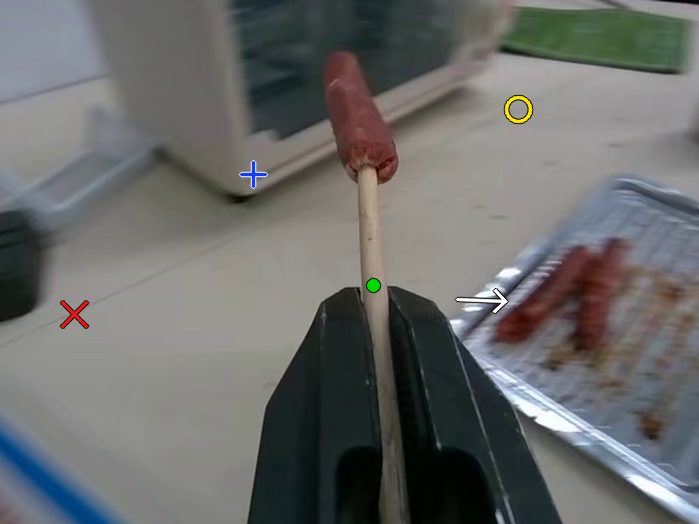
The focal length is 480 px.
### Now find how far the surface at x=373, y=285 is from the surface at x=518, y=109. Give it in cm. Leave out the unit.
44.4

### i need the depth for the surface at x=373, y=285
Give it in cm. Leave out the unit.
8.9

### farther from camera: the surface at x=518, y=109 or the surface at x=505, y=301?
surface at x=518, y=109

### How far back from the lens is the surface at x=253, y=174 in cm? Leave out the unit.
30.7

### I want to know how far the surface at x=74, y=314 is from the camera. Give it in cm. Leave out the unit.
29.1

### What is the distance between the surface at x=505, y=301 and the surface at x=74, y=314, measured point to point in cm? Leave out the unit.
26.3

